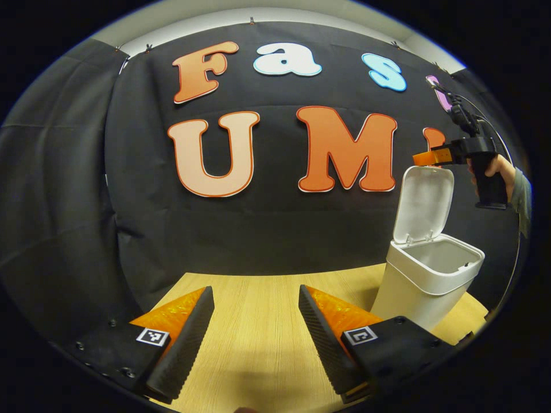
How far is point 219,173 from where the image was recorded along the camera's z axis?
54.2 cm

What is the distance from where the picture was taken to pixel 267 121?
50.0 centimetres

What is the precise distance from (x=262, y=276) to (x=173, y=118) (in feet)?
2.433

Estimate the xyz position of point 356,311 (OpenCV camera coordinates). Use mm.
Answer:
(55, 76, 91)

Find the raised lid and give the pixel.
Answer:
(424,203)

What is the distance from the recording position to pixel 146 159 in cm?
46.1

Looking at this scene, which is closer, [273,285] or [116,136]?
[116,136]

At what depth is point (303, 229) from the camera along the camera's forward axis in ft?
2.023

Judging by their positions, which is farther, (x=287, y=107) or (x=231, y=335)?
(x=287, y=107)

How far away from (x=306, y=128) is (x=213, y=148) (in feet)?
0.983

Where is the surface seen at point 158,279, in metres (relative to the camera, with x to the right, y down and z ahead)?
(-0.412, 0.303, 0.507)

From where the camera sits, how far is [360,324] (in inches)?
2.90

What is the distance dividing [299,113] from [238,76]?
0.837ft

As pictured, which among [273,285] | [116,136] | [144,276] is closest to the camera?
[116,136]

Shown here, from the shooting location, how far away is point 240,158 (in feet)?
1.738

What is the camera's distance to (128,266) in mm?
393

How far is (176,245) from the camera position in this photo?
1.950 feet

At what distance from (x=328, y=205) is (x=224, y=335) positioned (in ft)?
1.789

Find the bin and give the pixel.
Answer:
[433, 275]
